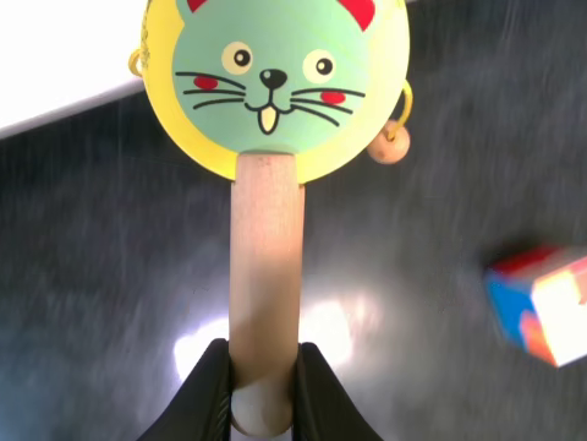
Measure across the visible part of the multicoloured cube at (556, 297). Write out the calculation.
Actual size: about 7.5 cm
Edges: (538, 249), (579, 358)
Apparent size = sqrt((579 - 538)^2 + (358 - 249)^2) = 116 px
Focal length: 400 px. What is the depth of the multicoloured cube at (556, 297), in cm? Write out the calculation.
Distance from the camera = focal length * actual size / apparent size = 400 * 7.5 / 116 = 25.9 cm
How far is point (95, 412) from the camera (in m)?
0.280
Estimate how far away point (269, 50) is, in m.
0.073
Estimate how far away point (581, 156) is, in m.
0.295
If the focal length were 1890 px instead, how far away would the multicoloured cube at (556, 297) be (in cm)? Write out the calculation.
Distance from the camera = focal length * actual size / apparent size = 1890 * 7.5 / 116 = 122.2 cm
